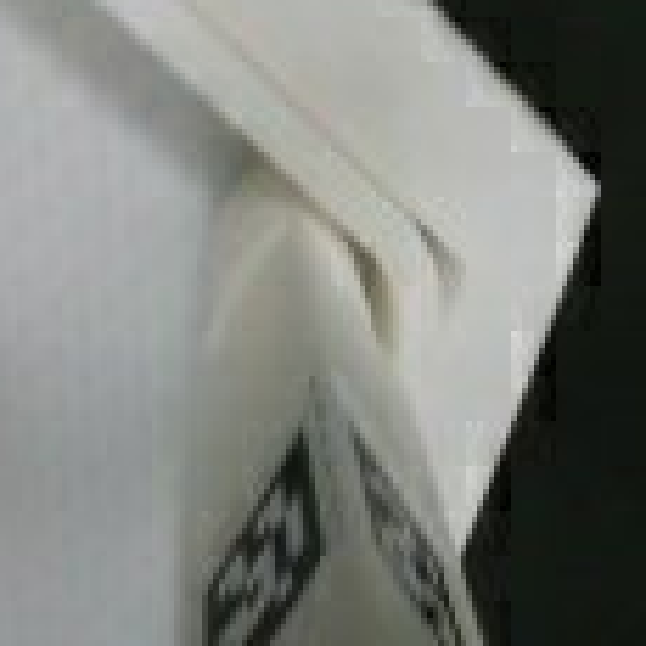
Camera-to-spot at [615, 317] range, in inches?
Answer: 8 inches
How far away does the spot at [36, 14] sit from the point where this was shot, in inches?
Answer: 7 inches
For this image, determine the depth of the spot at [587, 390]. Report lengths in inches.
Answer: 9 inches
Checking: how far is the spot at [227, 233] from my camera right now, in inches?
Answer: 7 inches
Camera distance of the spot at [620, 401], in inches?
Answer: 9 inches
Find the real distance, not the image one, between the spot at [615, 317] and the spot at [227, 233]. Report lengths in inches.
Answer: 4 inches
